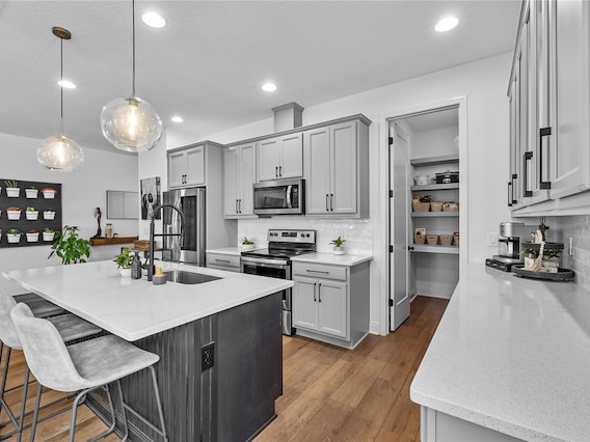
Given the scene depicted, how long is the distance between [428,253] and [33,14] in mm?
5588

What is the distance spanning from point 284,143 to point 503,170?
2.36 m

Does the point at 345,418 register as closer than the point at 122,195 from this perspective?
Yes

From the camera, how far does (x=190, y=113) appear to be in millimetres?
4216

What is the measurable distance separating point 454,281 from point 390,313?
2.08 metres

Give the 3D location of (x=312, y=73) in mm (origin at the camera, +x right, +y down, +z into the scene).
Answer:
(176, -1550, 3110)

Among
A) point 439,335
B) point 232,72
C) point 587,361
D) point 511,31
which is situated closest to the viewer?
point 587,361

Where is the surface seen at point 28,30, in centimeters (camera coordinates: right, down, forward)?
(-216, -155, 234)

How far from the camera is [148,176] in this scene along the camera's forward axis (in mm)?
5126

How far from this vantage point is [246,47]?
264 centimetres

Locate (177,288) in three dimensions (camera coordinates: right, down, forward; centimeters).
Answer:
(-74, 42, 183)

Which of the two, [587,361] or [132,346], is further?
[132,346]

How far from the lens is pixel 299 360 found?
284cm

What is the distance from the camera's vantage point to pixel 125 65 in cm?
292

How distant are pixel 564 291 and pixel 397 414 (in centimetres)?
129

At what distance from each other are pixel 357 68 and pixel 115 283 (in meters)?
2.93

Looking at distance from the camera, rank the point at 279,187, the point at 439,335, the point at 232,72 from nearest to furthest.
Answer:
the point at 439,335 < the point at 232,72 < the point at 279,187

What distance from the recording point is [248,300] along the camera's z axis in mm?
1669

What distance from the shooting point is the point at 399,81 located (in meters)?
3.35

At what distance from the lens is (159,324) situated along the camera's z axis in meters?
1.24

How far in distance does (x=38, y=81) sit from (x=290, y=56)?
9.23ft

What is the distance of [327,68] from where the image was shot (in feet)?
9.96

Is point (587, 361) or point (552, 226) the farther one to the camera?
point (552, 226)
